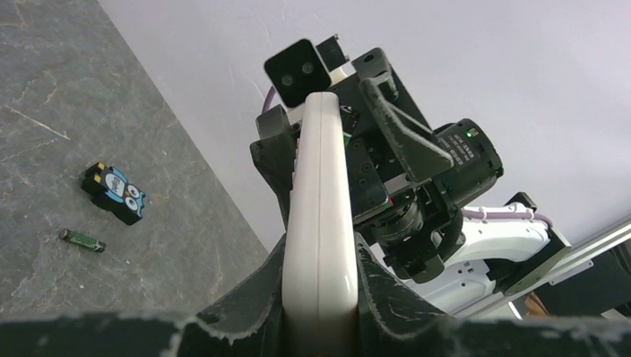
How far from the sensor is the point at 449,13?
760 mm

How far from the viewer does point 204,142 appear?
0.816 m

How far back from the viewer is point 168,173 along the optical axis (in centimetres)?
61.5

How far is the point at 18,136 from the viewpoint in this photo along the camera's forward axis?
380mm

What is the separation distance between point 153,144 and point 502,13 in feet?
2.269

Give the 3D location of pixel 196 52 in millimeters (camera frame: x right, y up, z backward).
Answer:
(-240, 254, -797)

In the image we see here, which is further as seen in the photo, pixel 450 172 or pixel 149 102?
pixel 149 102

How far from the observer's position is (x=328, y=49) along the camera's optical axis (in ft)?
0.960

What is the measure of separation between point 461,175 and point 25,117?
0.426 meters

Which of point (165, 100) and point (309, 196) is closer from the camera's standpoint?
point (309, 196)

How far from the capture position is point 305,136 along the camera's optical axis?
14.6 cm

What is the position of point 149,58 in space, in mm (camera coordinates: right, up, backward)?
(-336, 242, -799)

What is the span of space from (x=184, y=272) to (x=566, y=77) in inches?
31.38

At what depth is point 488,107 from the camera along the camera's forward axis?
787mm

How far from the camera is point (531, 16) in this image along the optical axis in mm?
752

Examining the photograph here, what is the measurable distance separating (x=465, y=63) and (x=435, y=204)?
557mm

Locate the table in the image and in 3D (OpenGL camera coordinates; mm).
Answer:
(30,155), at (-275, 22, -380)
